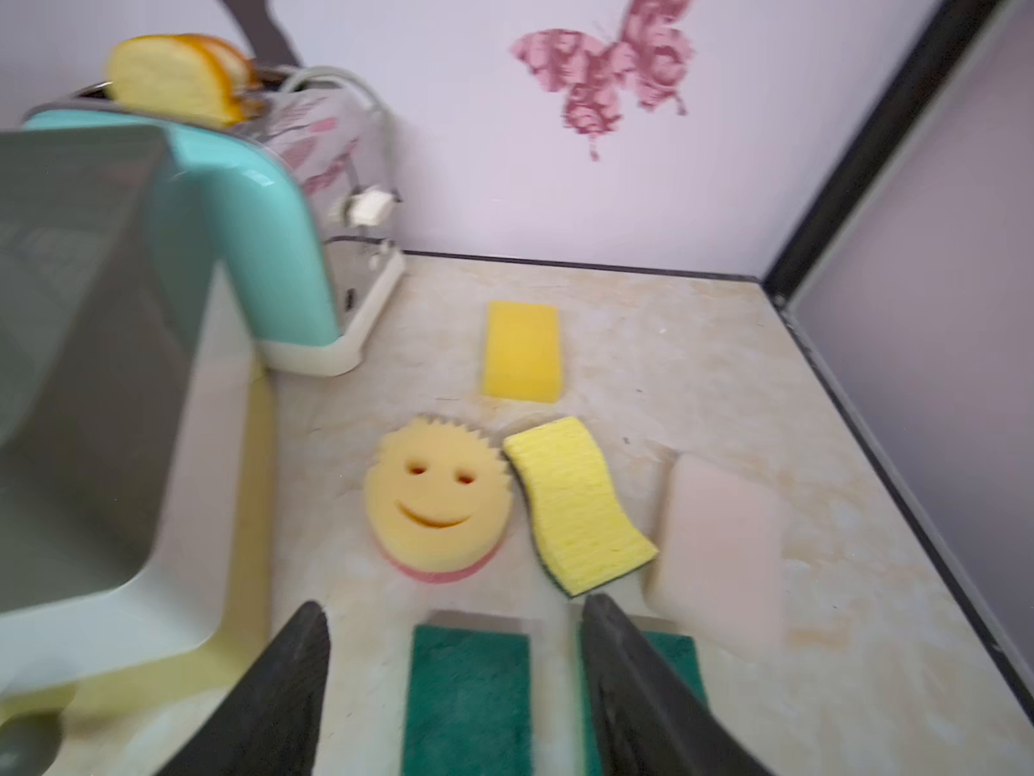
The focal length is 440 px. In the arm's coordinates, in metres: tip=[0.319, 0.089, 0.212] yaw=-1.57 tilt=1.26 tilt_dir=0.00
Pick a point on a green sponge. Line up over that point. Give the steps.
Green sponge: at (466, 720)
Spot straight below the gripper: (452, 753)
Error right in the picture ≈ 0.007 m
Error up in the picture ≈ 0.013 m
Picture right, in the arm's axes = (cos(yaw), sin(yaw)) = (cos(-1.57), sin(-1.57)) = (0.001, -1.000)
Picture up, in the arm's axes = (-sin(yaw), cos(yaw)) = (1.000, 0.001)
Move = error right · picture right + error up · picture up = 0.007 · (0.001, -1.000) + 0.013 · (1.000, 0.001) = (0.013, -0.007) m
New position = tip + move = (0.319, 0.089) + (0.013, -0.007) = (0.332, 0.082) m
Distance to move = √(0.013² + (-0.007)²) = 0.015 m
Lined up to begin with (within 0.02 m)? 0.015 < 0.02, so yes
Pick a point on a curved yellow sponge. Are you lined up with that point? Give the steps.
Curved yellow sponge: at (587, 540)
Spot straight below the gripper: (452, 753)
Error right in the picture ≈ 0.090 m
Error up in the picture ≈ 0.107 m
Picture right, in the arm's axes = (cos(yaw), sin(yaw)) = (cos(-1.57), sin(-1.57)) = (0.001, -1.000)
Picture up, in the arm's axes = (-sin(yaw), cos(yaw)) = (1.000, 0.001)
Move = error right · picture right + error up · picture up = 0.090 · (0.001, -1.000) + 0.107 · (1.000, 0.001) = (0.107, -0.090) m
New position = tip + move = (0.319, 0.089) + (0.107, -0.090) = (0.426, -0.001) m
Distance to move = √(0.107² + (-0.090)²) = 0.140 m
Lined up (within 0.02 m)? 0.140 ≥ 0.02, so no
